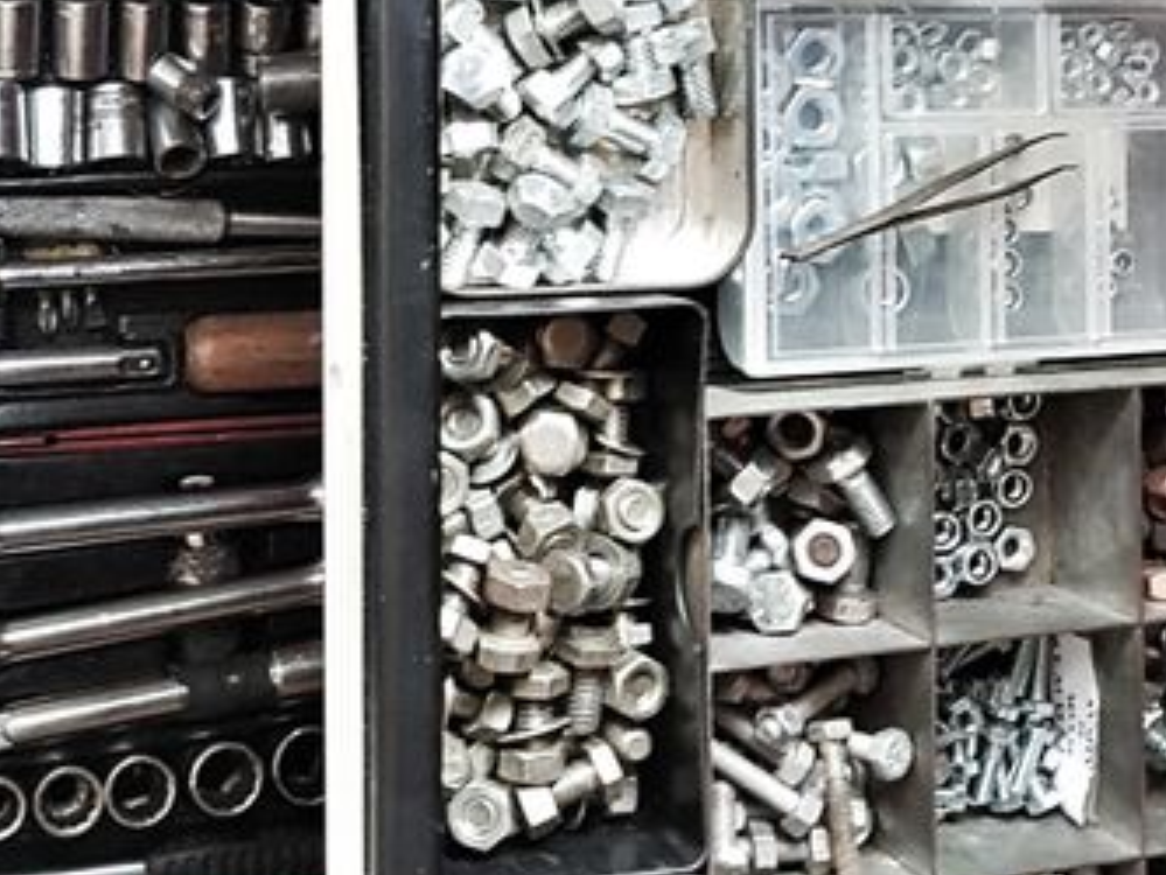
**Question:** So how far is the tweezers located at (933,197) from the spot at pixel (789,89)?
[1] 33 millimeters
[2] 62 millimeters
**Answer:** 2

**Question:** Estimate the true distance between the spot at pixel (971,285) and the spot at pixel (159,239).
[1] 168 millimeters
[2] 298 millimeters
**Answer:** 2

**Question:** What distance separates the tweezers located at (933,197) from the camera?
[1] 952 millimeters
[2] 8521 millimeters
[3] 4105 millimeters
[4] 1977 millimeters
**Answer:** 1

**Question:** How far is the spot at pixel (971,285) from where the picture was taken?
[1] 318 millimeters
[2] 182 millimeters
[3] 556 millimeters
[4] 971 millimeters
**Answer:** 4

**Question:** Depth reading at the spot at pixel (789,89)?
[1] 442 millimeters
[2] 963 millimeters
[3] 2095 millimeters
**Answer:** 2

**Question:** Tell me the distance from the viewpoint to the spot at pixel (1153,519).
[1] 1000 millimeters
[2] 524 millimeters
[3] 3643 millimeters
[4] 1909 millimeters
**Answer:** 1

